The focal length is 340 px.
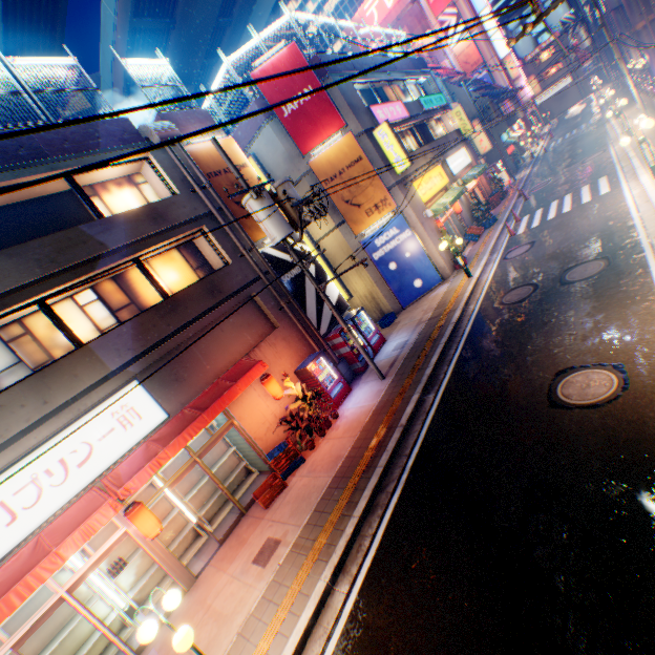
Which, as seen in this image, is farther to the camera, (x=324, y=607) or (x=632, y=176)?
(x=632, y=176)

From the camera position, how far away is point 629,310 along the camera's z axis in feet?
26.3

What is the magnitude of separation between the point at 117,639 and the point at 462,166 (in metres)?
30.7

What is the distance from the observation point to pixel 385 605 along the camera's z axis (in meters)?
5.59

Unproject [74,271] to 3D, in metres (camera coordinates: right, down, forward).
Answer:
(-7.00, -1.55, 9.28)

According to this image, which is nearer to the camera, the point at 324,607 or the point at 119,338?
the point at 324,607

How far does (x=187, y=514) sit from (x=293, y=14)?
71.4 ft

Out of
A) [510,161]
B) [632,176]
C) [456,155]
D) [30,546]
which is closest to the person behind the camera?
[30,546]

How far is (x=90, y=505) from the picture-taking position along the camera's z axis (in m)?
7.63

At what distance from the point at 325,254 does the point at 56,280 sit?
12.5 meters

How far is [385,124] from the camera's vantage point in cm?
1690

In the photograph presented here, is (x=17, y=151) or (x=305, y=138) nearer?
(x=17, y=151)

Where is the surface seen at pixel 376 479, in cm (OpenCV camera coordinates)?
(117, 366, 807)

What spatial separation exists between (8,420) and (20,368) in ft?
5.74

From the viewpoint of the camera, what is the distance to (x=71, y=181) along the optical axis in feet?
33.2

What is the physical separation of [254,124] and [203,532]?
1785 centimetres

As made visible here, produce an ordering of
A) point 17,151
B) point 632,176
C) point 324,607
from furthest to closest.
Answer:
point 632,176
point 17,151
point 324,607

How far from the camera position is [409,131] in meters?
22.5

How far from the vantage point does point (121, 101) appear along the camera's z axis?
28124mm

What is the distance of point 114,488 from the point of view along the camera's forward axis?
7.79 meters

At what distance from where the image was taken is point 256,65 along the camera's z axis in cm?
1592

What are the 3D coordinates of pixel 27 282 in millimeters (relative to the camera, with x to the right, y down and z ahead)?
(-7620, -1131, 8546)

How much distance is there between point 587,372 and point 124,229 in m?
13.0
